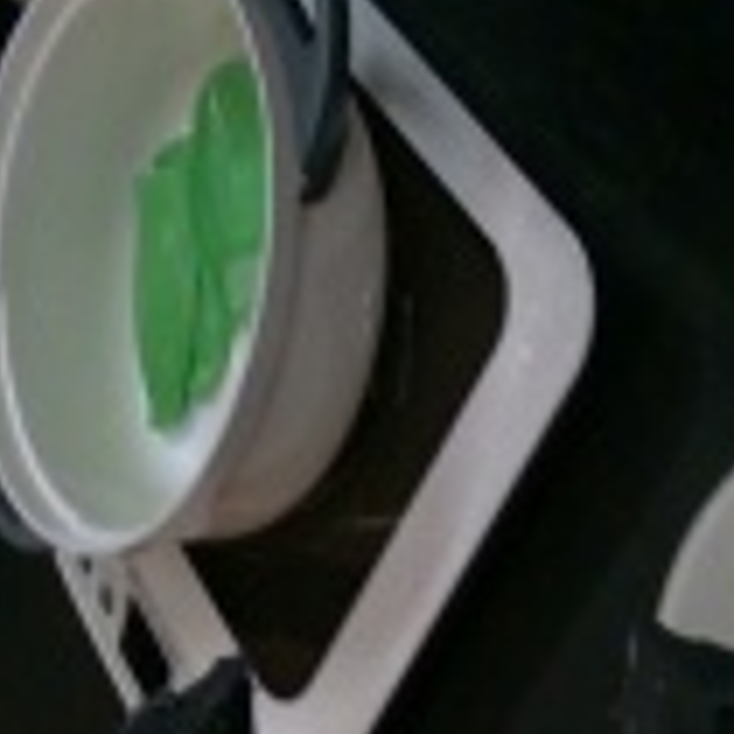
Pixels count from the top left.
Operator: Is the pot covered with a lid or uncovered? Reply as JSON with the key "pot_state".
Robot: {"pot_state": "uncovered"}
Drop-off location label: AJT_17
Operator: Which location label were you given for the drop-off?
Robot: AJT_17
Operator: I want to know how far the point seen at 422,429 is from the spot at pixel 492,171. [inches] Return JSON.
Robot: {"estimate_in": 2.0}
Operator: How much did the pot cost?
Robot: I can't tell from the photo.
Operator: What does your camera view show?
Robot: A pale pot with dark handles and something green inside sits on a flat, dark-centred object with a light border, against a dark background.
